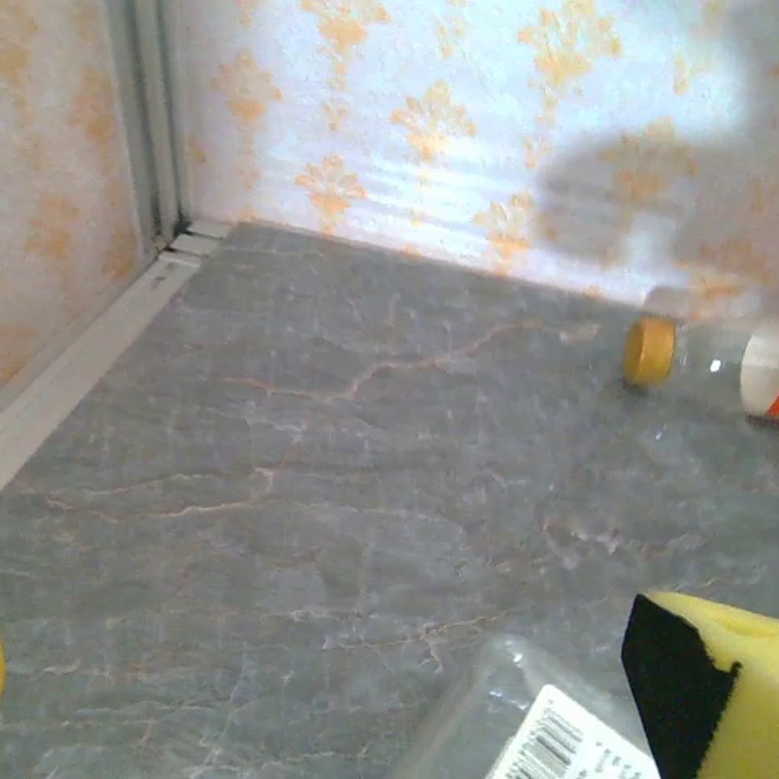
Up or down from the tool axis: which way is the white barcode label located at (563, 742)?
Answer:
Down.
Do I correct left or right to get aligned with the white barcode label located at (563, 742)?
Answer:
Right.
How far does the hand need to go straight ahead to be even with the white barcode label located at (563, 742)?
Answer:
6.3 centimetres.
